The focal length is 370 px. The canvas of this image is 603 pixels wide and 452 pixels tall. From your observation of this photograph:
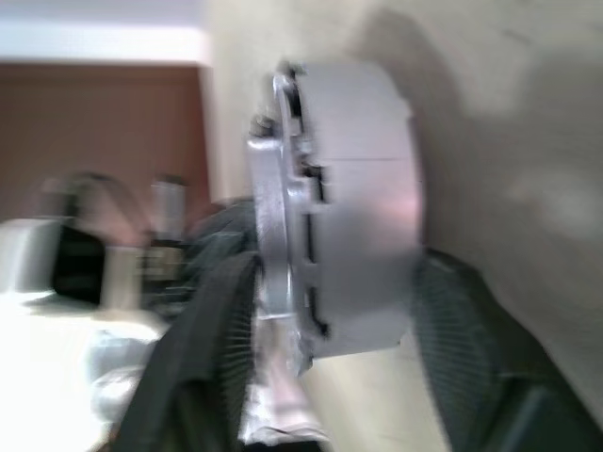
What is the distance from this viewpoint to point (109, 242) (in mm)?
208

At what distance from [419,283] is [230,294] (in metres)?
0.045

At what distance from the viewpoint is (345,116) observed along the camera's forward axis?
90 millimetres

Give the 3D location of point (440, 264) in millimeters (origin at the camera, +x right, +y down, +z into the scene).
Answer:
(32, 9, 83)

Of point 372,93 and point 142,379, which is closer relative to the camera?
point 142,379

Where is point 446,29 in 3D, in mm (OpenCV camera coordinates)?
(36, -47, 89)

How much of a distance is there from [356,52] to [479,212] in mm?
78

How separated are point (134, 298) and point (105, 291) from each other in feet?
0.051

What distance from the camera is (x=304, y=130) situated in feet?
0.308

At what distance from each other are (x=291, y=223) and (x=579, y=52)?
6.5 centimetres

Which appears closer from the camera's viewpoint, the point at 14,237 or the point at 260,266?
the point at 260,266

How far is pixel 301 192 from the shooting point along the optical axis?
89 millimetres

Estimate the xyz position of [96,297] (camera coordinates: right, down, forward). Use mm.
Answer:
(-106, 38, 194)

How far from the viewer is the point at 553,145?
0.224 feet

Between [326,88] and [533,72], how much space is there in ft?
0.148

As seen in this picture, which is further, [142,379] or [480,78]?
[480,78]

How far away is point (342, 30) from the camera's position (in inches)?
5.48

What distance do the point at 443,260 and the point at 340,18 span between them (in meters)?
0.104

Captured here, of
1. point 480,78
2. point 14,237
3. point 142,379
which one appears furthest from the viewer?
point 14,237

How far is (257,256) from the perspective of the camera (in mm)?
101

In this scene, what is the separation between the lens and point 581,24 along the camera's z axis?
2.40 inches

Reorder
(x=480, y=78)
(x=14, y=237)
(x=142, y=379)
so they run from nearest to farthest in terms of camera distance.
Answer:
(x=142, y=379) → (x=480, y=78) → (x=14, y=237)

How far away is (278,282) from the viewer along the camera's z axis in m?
0.105
